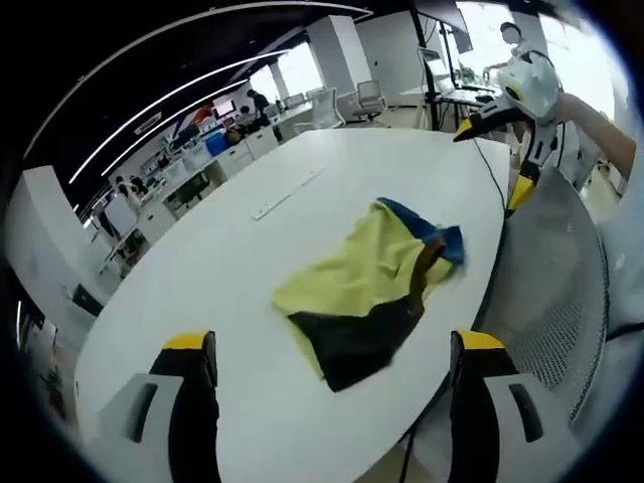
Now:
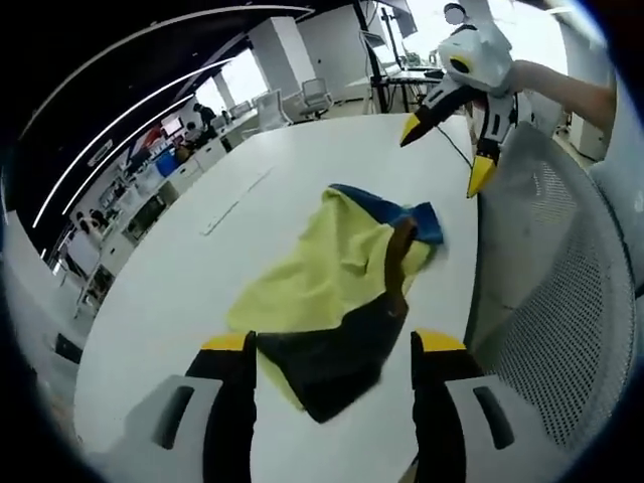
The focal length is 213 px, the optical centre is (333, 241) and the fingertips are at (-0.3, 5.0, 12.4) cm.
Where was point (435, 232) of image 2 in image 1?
[458, 253]
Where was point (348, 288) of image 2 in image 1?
[379, 286]
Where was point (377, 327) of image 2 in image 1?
[397, 321]
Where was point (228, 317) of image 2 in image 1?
[273, 295]
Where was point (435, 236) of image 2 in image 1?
[458, 256]
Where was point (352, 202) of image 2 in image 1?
[395, 216]
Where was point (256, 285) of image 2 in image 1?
[301, 272]
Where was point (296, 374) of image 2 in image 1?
[326, 348]
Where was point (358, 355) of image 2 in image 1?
[378, 341]
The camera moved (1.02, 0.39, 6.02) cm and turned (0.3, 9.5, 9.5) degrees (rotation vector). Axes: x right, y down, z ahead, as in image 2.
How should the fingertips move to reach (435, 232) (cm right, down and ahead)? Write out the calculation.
In image 1: (458, 253)
Lens distortion: too large to triangulate
Estimated depth ≈ 25.8 cm
Right of the camera ≈ 13.4 cm
Down from the camera ≈ -1.1 cm
Offset = (right, down, depth) − fingertips = (13.4, -1.1, 25.8) − (-0.3, 5.0, 12.4) = (13.7, -6.1, 13.4) cm
Between the fingers? no
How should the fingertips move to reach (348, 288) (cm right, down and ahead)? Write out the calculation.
In image 1: (379, 286)
Lens distortion: small
Corrected for the turn = (379, 286) rotated by (-0.3, -9.5, -9.5) degrees = (350, 281)
Disparity in y = 281 − 288 = -7 px, too small to triangulate
Estimated depth ≈ 23.8 cm
Right of the camera ≈ 1.8 cm
Down from the camera ≈ 5.4 cm
Offset = (right, down, depth) − fingertips = (1.8, 5.4, 23.8) − (-0.3, 5.0, 12.4) = (2.1, 0.4, 11.4) cm
Between the fingers? no
